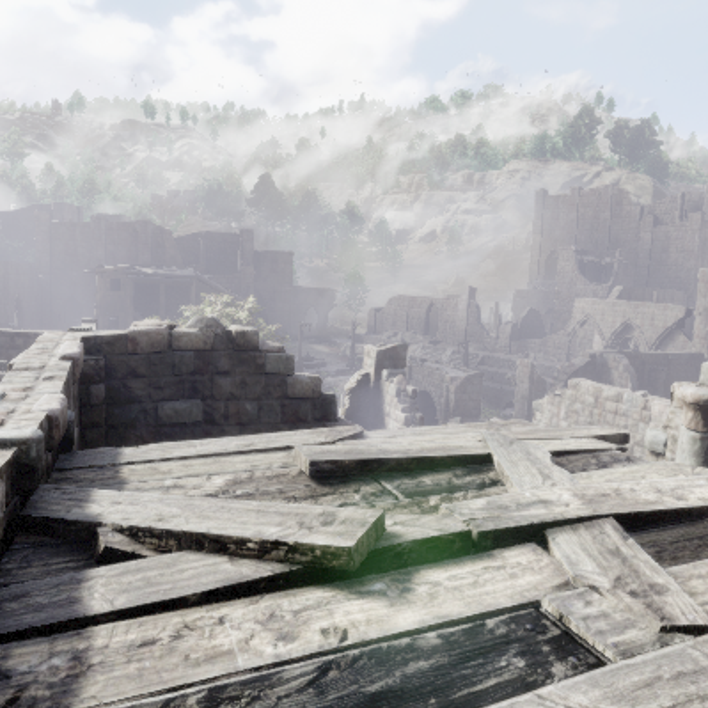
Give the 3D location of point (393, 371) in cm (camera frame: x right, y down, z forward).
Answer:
(146, 62, 2076)

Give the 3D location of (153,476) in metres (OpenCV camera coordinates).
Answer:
(-1.87, 1.14, 5.43)

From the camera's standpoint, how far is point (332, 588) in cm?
331

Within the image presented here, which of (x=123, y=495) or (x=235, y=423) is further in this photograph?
(x=235, y=423)

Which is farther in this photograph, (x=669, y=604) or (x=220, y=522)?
(x=220, y=522)

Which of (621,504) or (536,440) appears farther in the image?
(536,440)

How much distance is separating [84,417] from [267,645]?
7.28 metres

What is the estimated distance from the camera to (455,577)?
3.44 meters

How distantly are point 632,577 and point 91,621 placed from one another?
2.98 m

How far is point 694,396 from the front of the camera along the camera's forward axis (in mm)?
8261

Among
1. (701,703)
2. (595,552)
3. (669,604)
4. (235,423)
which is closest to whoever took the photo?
(701,703)

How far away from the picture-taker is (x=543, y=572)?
3514 mm

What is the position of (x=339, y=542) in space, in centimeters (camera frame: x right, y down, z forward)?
(-8, 108, 335)

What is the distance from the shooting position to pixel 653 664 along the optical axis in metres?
2.61

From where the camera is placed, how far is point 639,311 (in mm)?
44719

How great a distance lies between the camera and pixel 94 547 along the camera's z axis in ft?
12.4

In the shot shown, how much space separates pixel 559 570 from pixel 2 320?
173 ft

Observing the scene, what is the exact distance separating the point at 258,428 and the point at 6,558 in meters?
6.63

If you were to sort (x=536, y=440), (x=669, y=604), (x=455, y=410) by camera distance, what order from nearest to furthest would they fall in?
1. (x=669, y=604)
2. (x=536, y=440)
3. (x=455, y=410)

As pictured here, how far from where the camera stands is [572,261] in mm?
60854

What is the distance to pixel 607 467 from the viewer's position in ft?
19.0

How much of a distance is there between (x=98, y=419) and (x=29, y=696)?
23.4 ft

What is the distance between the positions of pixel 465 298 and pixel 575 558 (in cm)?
5695
